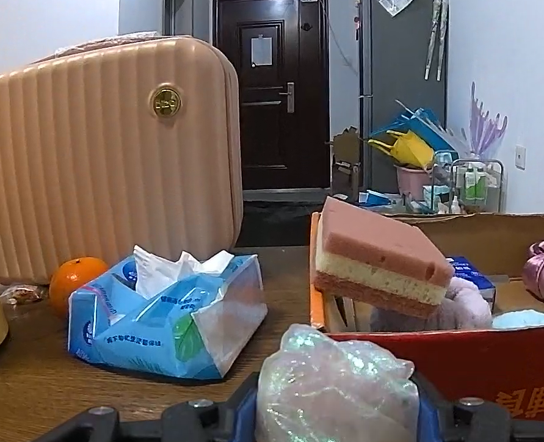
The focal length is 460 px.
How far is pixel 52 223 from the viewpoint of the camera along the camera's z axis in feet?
1.408

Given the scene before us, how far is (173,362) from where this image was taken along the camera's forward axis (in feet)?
0.933

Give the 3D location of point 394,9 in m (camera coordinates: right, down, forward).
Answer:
(0.756, -1.425, 2.731)

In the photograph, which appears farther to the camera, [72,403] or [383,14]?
[383,14]

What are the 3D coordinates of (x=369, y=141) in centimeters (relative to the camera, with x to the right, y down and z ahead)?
(60.7, -50.8, 282.6)

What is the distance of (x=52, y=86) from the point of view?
0.395 metres

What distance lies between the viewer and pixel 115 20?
8.059 ft

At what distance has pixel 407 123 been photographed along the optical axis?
2586 millimetres

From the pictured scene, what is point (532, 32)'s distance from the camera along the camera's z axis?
149.1 centimetres

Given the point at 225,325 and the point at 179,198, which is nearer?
the point at 225,325

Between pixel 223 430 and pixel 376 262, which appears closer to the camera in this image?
pixel 223 430

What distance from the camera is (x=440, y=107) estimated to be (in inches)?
112.77

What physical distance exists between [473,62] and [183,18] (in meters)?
2.684

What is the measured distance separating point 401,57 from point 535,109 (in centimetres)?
143.2

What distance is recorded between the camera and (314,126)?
15.507ft

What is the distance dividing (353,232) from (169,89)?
0.782 ft

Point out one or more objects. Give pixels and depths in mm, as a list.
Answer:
- pink suitcase (102, 162): 411 mm
- blue tissue pack (163, 318): 296 mm
- red cardboard box (541, 361): 187 mm

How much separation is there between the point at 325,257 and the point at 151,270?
14.6 cm
